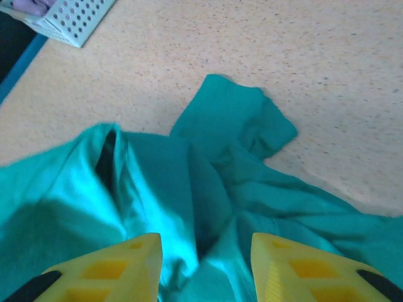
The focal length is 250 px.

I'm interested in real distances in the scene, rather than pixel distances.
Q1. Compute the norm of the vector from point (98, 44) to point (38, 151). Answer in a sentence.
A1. The distance is about 235 mm.

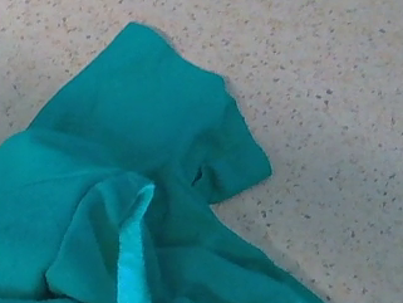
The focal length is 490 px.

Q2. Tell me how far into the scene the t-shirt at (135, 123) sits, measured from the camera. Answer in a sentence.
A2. That's 341 mm.

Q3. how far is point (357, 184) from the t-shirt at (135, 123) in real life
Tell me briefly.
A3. 155 mm

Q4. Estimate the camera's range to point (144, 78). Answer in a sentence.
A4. It's roughly 356 mm from the lens.

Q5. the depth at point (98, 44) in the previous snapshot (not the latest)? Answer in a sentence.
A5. Point (98, 44) in the previous snapshot (not the latest) sits about 487 mm away.

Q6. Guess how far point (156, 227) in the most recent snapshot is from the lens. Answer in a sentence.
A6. I'd estimate 279 mm.

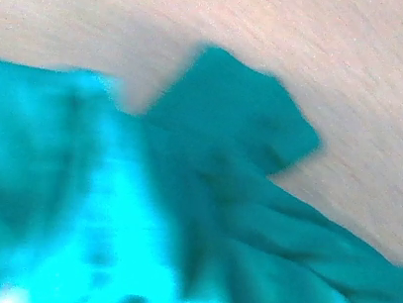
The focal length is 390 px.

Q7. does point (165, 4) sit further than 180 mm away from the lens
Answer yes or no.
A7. Yes

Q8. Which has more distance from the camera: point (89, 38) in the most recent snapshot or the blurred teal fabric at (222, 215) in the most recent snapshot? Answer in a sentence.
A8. I'd go with point (89, 38) in the most recent snapshot.

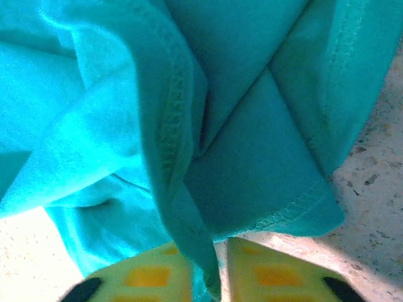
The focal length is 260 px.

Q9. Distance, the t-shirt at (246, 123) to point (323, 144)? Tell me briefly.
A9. Best guess: 27 mm.

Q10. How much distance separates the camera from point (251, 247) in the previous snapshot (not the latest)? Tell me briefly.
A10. About 227 mm.

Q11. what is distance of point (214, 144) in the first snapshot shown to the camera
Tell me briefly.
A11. Estimated at 308 mm.

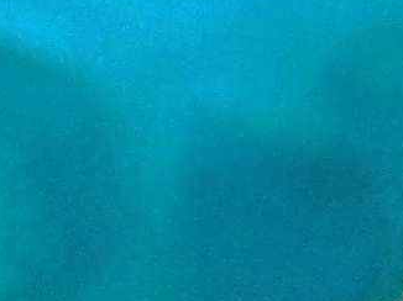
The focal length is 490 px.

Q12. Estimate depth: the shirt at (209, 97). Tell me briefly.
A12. 95 mm.

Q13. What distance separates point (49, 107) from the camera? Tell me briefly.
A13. Maybe 92 mm.

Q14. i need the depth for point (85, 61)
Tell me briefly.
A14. About 97 mm.

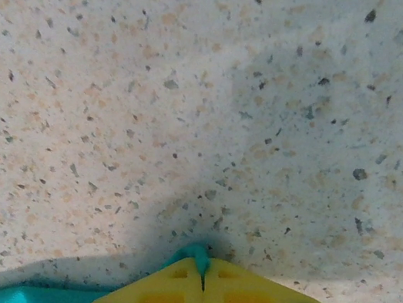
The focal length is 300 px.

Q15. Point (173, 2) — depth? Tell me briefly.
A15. Roughly 85 mm.

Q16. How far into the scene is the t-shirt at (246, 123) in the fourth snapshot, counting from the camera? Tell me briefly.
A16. Maybe 95 mm.

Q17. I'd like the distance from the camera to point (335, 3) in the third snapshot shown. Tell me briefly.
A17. Looks like 377 mm.

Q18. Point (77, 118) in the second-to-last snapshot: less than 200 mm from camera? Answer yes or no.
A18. Yes

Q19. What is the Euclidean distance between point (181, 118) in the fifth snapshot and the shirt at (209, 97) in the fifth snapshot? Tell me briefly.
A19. About 7 mm, straight-line.

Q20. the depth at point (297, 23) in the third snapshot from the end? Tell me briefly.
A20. Around 84 mm.

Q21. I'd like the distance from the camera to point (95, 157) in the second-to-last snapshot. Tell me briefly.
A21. Close to 89 mm.

